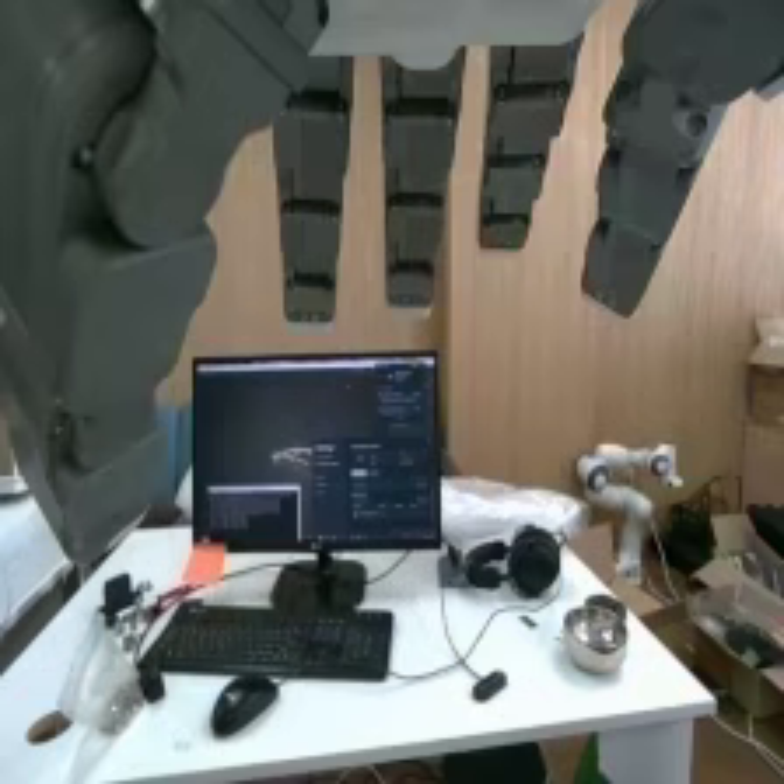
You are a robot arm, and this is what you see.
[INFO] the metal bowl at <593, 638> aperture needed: 11cm
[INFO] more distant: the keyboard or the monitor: the monitor
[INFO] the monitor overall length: 53cm
